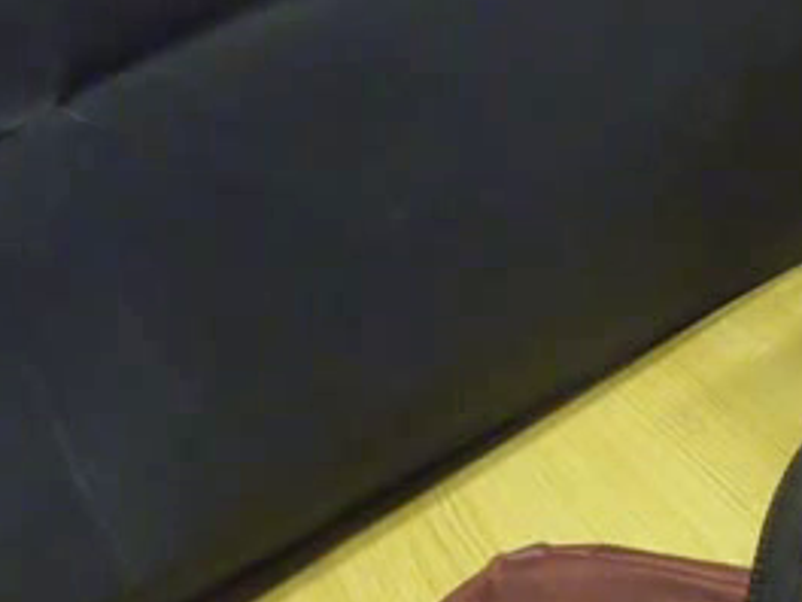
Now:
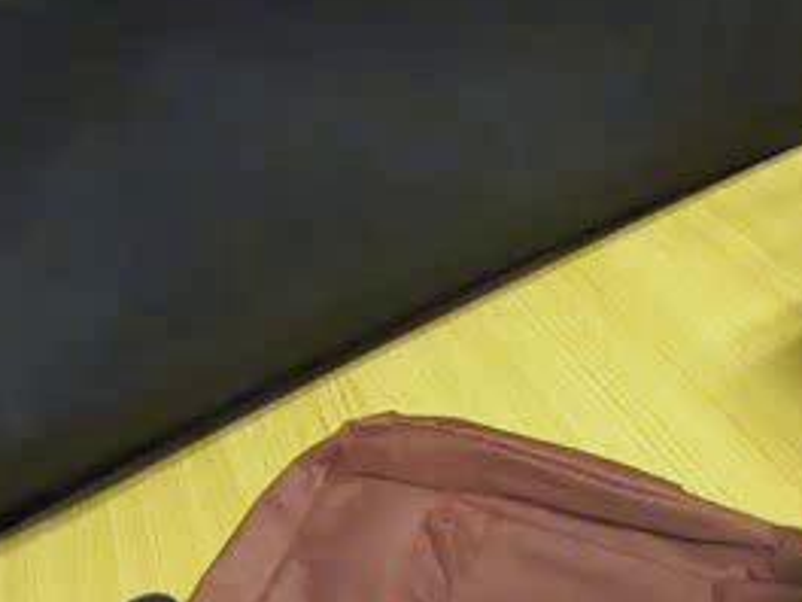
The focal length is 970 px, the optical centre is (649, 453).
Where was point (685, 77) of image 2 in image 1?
[784, 162]
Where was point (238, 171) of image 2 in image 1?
[346, 290]
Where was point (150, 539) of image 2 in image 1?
out of view
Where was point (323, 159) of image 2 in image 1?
[433, 272]
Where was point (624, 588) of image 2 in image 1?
out of view
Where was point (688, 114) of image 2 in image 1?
[787, 199]
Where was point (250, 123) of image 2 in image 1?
[357, 239]
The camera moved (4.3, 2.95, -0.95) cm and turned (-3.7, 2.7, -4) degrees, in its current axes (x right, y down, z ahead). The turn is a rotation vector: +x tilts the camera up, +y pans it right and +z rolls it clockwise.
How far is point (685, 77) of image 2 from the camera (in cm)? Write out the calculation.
Match in image 1: (784, 162)
Lens distortion: too large to triangulate
Estimated depth: about 49.8 cm
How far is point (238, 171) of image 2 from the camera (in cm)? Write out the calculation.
Match in image 1: (346, 290)
Lens distortion: too large to triangulate
Estimated depth: about 38.6 cm
